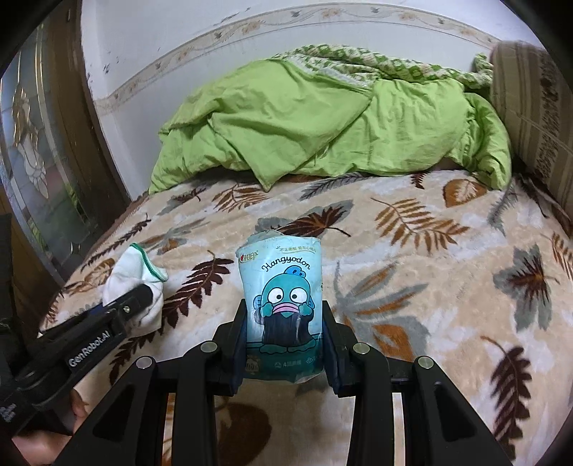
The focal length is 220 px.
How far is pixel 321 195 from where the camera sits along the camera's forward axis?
39.8 cm

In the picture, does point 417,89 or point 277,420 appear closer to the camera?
point 277,420

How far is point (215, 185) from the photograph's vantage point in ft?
1.692

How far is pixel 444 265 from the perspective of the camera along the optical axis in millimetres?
209

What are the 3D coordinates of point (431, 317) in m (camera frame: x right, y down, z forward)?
(0.143, 0.068, 0.168)

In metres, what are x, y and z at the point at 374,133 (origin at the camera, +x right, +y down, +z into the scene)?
(0.205, -0.257, 0.416)

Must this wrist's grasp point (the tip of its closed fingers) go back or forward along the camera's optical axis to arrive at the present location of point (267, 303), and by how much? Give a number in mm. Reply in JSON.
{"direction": "back", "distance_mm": 30}

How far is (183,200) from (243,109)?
10.45 inches

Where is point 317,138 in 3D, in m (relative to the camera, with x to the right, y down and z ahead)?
(0.071, -0.226, 0.413)

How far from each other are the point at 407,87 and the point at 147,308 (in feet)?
2.266

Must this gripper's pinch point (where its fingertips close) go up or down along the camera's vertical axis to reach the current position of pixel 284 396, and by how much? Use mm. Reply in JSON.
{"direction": "down", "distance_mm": 85}

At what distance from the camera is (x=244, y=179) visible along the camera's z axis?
1.655 ft

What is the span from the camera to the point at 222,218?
398 mm

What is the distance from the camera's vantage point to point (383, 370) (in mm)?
64

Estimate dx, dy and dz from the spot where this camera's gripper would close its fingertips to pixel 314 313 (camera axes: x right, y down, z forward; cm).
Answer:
(1.4, -0.6, -3.0)

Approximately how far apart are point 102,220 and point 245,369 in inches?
42.06

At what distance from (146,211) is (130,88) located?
712 mm

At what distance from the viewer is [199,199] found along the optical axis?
0.484 m

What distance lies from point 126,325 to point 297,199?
342 mm

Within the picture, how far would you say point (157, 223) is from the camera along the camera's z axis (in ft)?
1.486

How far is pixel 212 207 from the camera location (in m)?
0.441

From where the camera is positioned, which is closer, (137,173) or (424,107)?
(424,107)

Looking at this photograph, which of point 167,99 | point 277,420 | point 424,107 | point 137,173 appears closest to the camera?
point 277,420

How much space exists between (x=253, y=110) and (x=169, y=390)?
50.0 centimetres

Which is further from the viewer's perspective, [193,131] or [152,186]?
[152,186]

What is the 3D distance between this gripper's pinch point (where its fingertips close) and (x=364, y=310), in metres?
0.109

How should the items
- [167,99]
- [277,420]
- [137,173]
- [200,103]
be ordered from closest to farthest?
[277,420] < [200,103] < [167,99] < [137,173]
